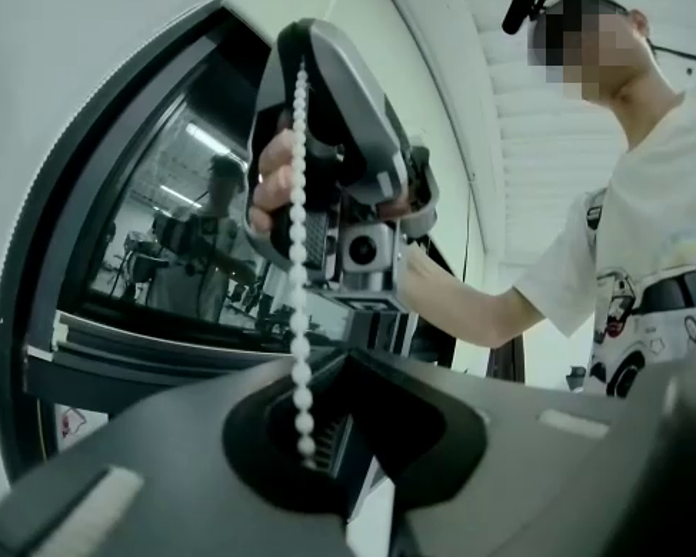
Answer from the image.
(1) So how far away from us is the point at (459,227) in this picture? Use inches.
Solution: 49.6 inches
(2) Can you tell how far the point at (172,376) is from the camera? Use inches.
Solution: 7.9 inches
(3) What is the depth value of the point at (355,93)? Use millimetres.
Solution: 73 millimetres
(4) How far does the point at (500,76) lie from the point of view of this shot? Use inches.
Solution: 32.9 inches
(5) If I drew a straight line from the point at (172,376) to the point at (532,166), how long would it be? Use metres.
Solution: 2.529 metres
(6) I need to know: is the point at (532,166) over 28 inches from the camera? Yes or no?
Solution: Yes
